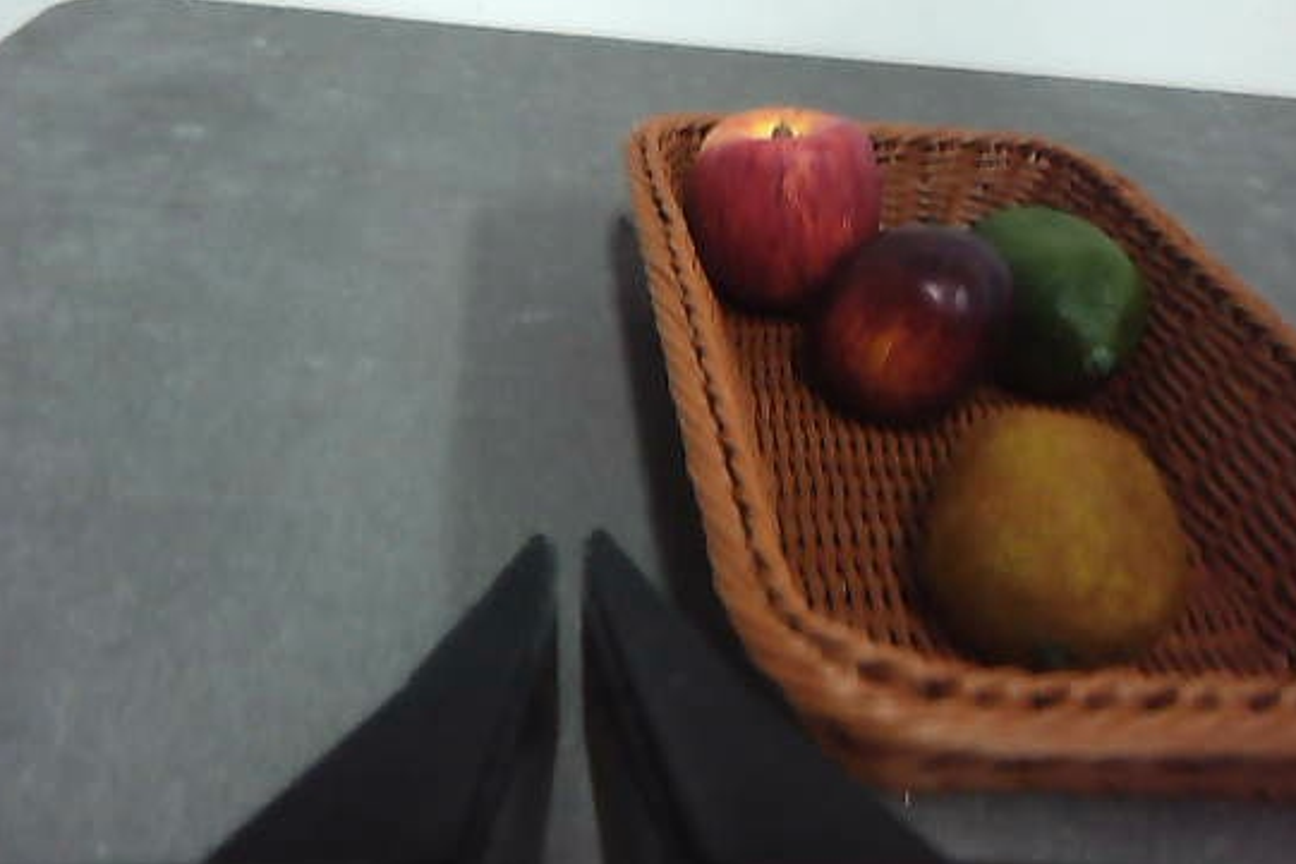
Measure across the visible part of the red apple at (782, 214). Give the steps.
Real size ~ 6.8 cm
Opposite edges: (782, 120), (782, 309)
Apparent size = 309 - 120 = 189 px
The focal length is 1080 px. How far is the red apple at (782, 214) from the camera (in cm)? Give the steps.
Depth = focal length * real size / apparent size = 1080 * 6.8 / 189 = 38.9 cm
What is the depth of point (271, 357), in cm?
37.3
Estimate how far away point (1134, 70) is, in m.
0.752
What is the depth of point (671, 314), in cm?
30.7
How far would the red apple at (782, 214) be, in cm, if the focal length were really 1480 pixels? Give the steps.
Depth = focal length * real size / apparent size = 1480 * 6.8 / 189 = 53.2 cm
